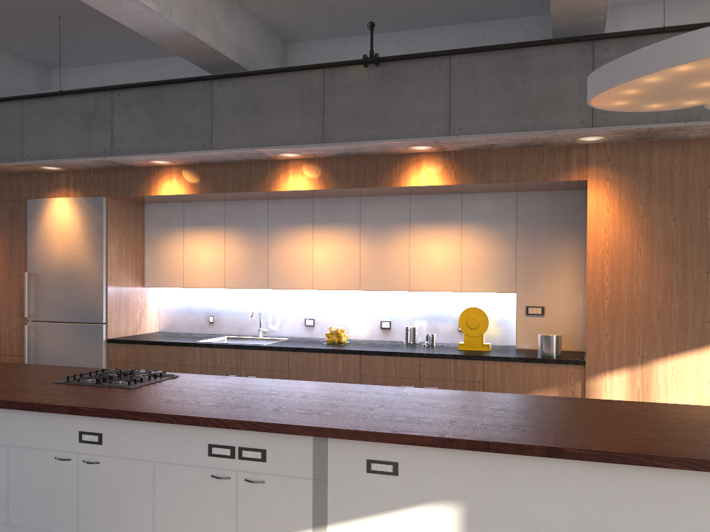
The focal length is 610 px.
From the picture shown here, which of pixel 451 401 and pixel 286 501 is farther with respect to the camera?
pixel 451 401

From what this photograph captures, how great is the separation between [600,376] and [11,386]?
13.6 ft

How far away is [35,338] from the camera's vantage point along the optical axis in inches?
245

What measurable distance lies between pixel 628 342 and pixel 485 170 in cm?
173

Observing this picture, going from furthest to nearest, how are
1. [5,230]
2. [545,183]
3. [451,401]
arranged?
[5,230] → [545,183] → [451,401]

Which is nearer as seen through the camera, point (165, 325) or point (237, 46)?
point (237, 46)

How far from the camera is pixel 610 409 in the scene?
3402 mm

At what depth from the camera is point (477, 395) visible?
376cm

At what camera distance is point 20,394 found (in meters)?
3.72

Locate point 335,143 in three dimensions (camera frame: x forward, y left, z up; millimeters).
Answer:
(4797, 354, 1061)

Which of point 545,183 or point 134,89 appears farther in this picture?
point 134,89

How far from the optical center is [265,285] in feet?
20.1

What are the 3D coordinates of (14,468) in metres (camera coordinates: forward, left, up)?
(3.68, 2.20, -1.14)

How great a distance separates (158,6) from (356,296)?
3.08 m

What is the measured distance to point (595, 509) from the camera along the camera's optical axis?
2.73 metres

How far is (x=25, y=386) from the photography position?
397 centimetres

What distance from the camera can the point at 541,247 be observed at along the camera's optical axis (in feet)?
17.6

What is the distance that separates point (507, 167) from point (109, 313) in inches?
160

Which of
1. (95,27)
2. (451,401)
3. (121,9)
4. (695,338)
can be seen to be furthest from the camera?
(95,27)

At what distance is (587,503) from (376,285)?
335cm

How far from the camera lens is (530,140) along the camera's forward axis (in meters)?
4.60

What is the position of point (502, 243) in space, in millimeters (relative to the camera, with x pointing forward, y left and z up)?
(5460, -1077, 320)

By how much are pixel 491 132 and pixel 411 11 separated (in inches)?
62.7
